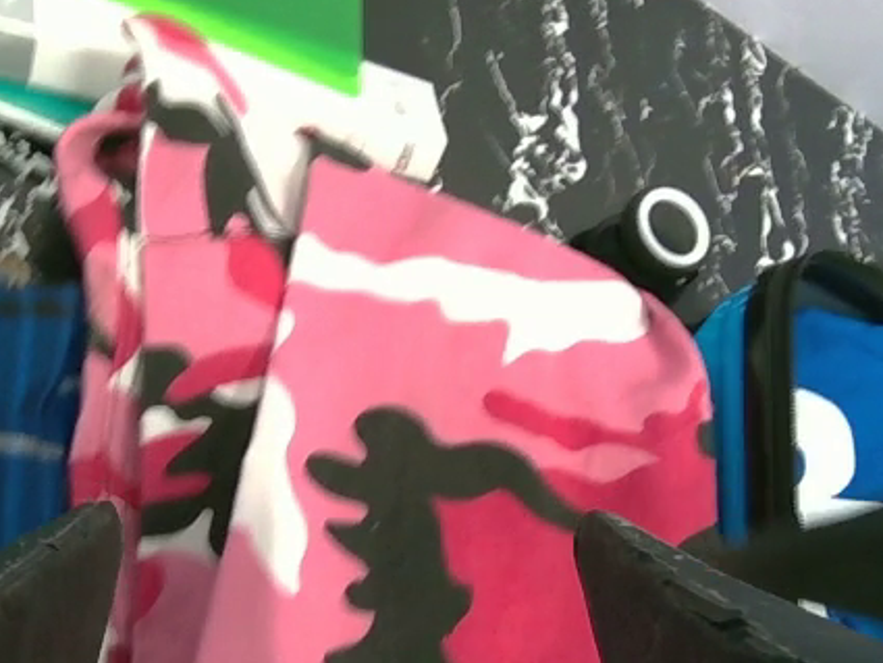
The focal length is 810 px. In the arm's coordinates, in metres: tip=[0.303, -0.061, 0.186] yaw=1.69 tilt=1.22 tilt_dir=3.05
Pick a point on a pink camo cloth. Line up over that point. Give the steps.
Pink camo cloth: at (399, 543)
Going straight down, the gripper lands at: (197, 572)
Offset right in the image ≈ 0.071 m
Offset up in the image ≈ 0.015 m
Image right, in the arm's axes = (cos(yaw), sin(yaw)) = (cos(1.69), sin(1.69)) = (-0.119, 0.993)
Image up, in the arm's axes = (-sin(yaw), cos(yaw)) = (-0.993, -0.119)
Move = offset right × image right + offset up × image up = 0.071 × (-0.119, 0.993) + 0.015 × (-0.993, -0.119) = (-0.023, 0.069) m
Goal = tip + move = (0.303, -0.061) + (-0.023, 0.069) = (0.280, 0.008) m
Distance to move = √((-0.023)² + 0.069²) = 0.073 m
Lined up to begin with (within 0.02 m)? 0.073 ≥ 0.02, so no
